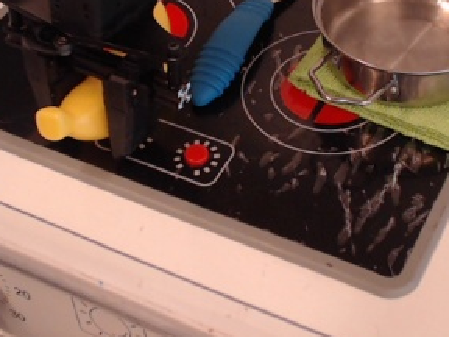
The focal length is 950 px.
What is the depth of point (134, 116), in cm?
43.2
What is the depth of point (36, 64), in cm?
44.2
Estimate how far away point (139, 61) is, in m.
0.425
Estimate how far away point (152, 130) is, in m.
0.463
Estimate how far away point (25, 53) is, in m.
0.441
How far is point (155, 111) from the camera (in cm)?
45.5
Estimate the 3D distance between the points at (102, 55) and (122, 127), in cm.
3.5
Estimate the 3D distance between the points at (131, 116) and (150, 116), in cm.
2.9
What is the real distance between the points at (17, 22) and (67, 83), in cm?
3.7
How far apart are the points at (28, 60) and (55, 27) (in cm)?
2.8
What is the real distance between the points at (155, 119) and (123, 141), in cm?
2.3
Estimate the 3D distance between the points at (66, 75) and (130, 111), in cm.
5.3
